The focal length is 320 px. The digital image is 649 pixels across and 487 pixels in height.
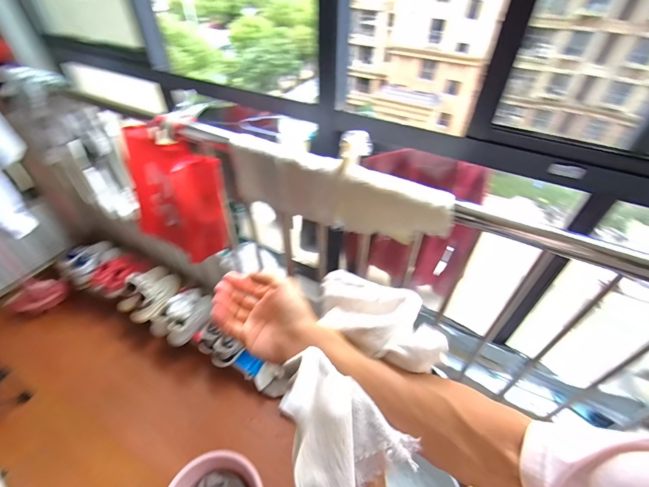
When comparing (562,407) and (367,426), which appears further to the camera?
(562,407)

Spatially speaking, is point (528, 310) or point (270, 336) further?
point (528, 310)

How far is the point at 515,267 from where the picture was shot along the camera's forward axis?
1.063 meters

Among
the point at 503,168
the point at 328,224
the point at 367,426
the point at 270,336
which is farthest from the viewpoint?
the point at 328,224

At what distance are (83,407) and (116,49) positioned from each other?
1.406m

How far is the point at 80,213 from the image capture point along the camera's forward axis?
68.73 inches

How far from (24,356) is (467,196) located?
6.607 ft

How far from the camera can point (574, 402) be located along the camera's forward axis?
1.015 meters

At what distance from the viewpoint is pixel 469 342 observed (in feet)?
3.612

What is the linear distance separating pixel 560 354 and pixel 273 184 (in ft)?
3.349

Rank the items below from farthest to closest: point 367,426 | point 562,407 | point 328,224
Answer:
point 562,407 → point 328,224 → point 367,426

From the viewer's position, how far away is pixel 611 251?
580 mm

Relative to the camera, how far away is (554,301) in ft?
3.246

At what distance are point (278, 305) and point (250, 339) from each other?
0.058 meters

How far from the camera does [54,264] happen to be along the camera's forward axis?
5.239 feet

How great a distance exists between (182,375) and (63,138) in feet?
3.615

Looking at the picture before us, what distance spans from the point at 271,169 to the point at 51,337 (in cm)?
151.1

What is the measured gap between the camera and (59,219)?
5.561 feet

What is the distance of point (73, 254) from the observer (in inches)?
64.52

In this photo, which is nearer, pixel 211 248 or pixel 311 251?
pixel 211 248

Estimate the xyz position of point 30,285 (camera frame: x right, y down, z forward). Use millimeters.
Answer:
(-1407, 202, 1541)

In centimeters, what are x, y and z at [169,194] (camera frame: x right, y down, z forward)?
(-52.1, -16.4, 107.8)

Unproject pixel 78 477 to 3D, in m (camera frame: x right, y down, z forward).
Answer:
(-0.900, 0.857, 1.176)
